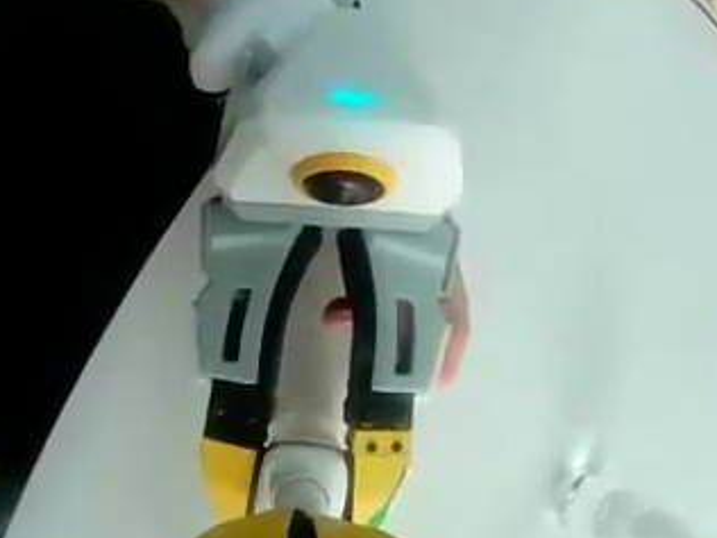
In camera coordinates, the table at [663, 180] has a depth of 279 mm.
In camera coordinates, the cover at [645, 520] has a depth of 170 mm.
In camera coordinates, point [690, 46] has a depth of 313 mm.
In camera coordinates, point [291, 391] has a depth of 232 mm.
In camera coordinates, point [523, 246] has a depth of 255 mm.
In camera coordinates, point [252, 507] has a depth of 150 mm.
